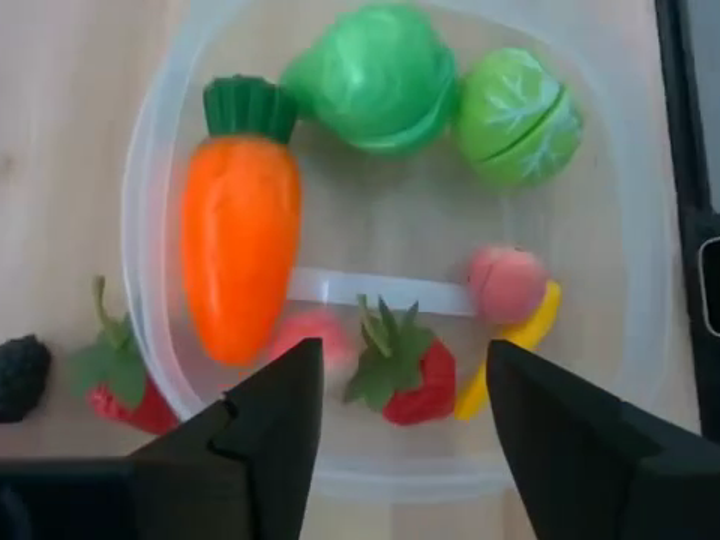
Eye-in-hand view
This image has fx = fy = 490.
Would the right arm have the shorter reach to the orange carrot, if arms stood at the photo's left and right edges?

no

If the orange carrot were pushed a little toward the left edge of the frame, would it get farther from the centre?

yes

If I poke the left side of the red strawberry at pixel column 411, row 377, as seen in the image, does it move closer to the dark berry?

no

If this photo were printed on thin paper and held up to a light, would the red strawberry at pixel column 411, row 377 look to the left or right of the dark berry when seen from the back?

left

